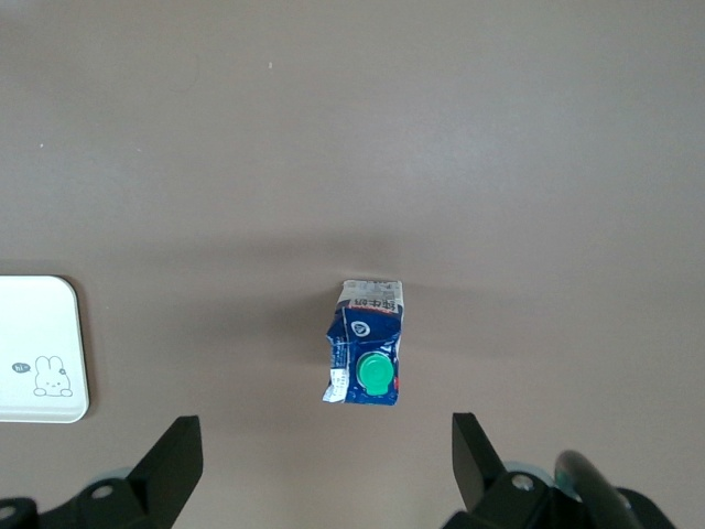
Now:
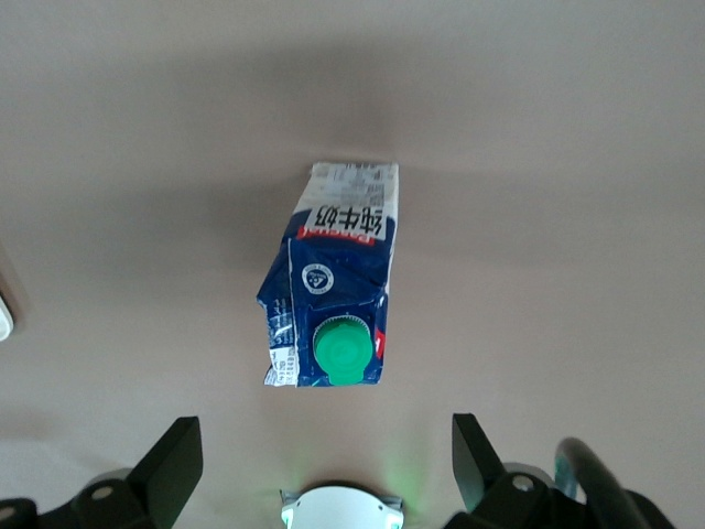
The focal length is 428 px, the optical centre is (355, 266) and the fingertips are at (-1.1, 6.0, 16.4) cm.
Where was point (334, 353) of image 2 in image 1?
[370, 372]
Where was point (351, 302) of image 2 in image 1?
[381, 341]
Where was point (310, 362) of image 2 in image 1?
[355, 379]
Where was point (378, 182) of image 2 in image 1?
[389, 290]
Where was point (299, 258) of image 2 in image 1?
[349, 317]
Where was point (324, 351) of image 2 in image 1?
[364, 370]
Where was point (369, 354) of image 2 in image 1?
[391, 375]
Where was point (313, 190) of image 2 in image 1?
[347, 293]
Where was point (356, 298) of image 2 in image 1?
[383, 338]
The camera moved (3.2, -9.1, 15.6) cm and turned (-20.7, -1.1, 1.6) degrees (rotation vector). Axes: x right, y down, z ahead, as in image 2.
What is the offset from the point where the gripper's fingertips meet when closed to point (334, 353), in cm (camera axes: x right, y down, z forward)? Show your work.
Same point in image 1: (370, 372)
Lens distortion: small
With the camera's turn undone = (370, 372) rotated by (20.7, 1.1, -1.6) degrees = (379, 215)
Shift in y = 215 − 353 = -138 px
Pixels from centre = 215 − 266 = -51 px
Depth = (focal length × move down − pixels from centre × move ahead) ÷ shift = (428 × (-9.1) − (-51) × 15.6) ÷ (-138) = (-3894.8 − (-795.6)) ÷ (-138) = -3099.2 ÷ (-138) = 22.5 cm
Right of the camera = (x − centre x) × depth ÷ focal length = (334 − 355) × 22.5 ÷ 428 = -1.1 cm
Down from the camera = (y − centre y) × depth ÷ focal length = (353 − 266) × 22.5 ÷ 428 = 4.6 cm
From the fingertips = (right, down, depth) − fingertips = (-1.1, 4.6, 22.5) − (-1.1, 6.0, 16.4) = (0.0, -1.4, 6.1) cm
Would the fingertips close on that exact spot? no
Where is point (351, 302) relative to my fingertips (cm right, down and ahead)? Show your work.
Same point in image 1: (381, 341)
Lens distortion: small
With the camera's turn undone = (381, 341) rotated by (20.7, 1.1, -1.6) degrees = (389, 184)
Shift in y = 184 − 302 = -118 px
Pixels from centre = 184 − 266 = -82 px
Depth = (focal length × move down − pixels from centre × move ahead) ÷ shift = (428 × (-9.1) − (-82) × 15.6) ÷ (-118) = (-3894.8 − (-1279.2)) ÷ (-118) = -2615.6 ÷ (-118) = 22.2 cm
Right of the camera = (x − centre x) × depth ÷ focal length = (351 − 355) × 22.2 ÷ 428 = -0.2 cm
Down from the camera = (y − centre y) × depth ÷ focal length = (302 − 266) × 22.2 ÷ 428 = 1.9 cm
From the fingertips = (right, down, depth) − fingertips = (-0.2, 1.9, 22.2) − (-1.1, 6.0, 16.4) = (0.9, -4.1, 5.8) cm
Would the fingertips close on that exact spot? no
